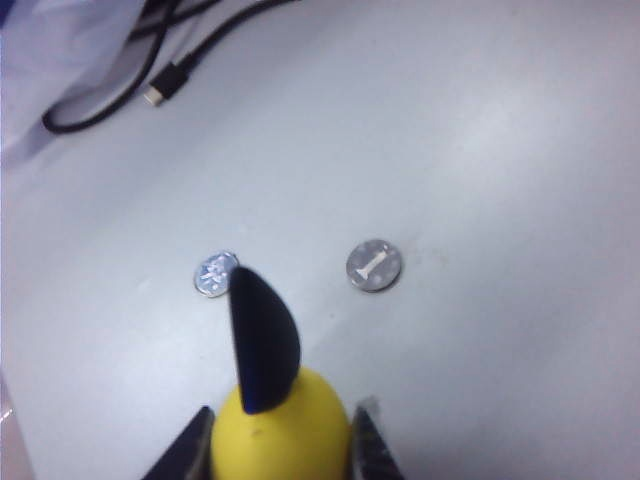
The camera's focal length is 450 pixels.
1. closer to camera: pixel <454, 394> or pixel <291, 138>? Answer in a sentence.
Of pixel <454, 394> and pixel <291, 138>, the camera is closer to pixel <454, 394>.
2. How far does pixel <31, 188> sit from pixel <454, 394>? (in cm) Answer in a sentence.
As the crow flies, pixel <454, 394> to pixel <31, 188> is 23.5 cm.
3. depth of pixel <87, 345>
(in cm) Answer in a sentence.
Pixel <87, 345> is at a depth of 17.9 cm.
4. In this photo, does pixel <315, 190> lie less than 9 cm from the point the shot was taken from?
no
